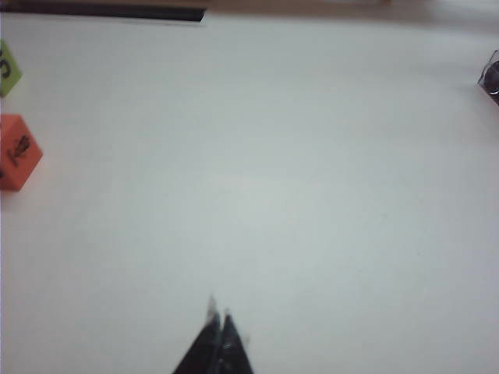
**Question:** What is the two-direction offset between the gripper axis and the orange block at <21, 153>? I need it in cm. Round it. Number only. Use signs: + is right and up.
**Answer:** -22, -7

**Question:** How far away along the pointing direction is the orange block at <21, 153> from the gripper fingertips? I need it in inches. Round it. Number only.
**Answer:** 9

